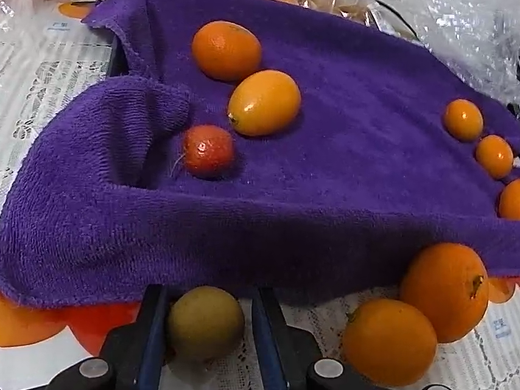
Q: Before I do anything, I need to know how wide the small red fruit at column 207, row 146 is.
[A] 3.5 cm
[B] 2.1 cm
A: B
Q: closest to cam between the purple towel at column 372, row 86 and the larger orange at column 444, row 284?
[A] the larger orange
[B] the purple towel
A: A
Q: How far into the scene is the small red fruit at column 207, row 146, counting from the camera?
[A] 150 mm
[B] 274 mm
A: A
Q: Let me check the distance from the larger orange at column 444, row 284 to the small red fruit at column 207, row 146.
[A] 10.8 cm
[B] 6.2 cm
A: A
